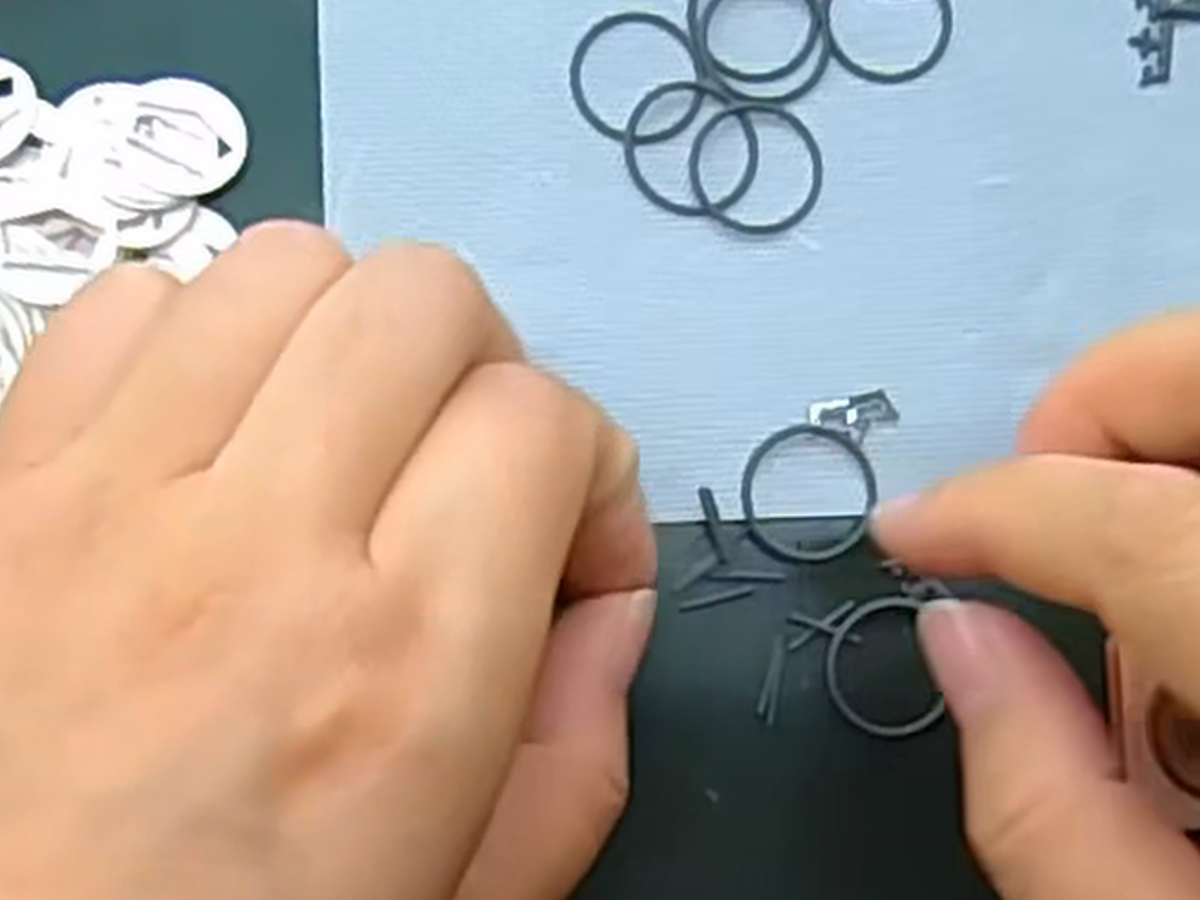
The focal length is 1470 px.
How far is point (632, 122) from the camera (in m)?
0.220
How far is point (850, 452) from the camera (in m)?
0.216
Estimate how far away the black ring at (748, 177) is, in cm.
22.4
